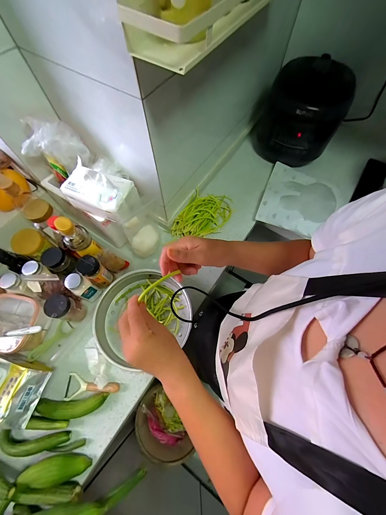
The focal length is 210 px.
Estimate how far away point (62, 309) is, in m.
0.549
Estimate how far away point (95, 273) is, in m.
0.568
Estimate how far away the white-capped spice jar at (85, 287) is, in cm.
59.4
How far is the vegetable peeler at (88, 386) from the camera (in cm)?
53.7
